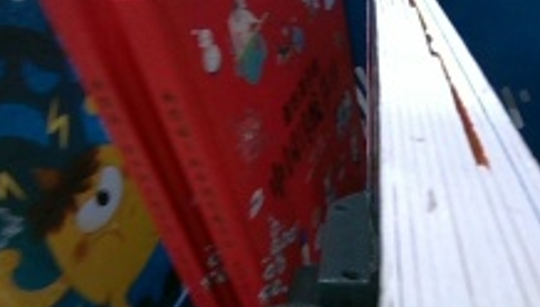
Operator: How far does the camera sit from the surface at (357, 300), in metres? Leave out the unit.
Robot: 0.08
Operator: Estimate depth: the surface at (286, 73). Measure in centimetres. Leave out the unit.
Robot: 23
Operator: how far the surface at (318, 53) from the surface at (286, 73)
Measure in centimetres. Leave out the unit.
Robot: 4
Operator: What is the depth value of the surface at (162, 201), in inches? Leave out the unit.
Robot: 8
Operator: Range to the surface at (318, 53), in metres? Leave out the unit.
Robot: 0.27
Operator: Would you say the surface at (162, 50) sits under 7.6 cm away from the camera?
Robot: Nope
